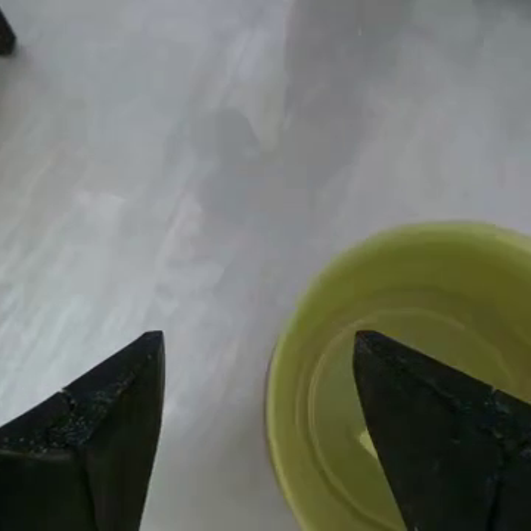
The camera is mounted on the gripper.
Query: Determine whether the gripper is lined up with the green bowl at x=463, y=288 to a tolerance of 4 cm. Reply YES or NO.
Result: NO
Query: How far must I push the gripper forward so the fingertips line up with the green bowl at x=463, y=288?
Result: Around 55 mm
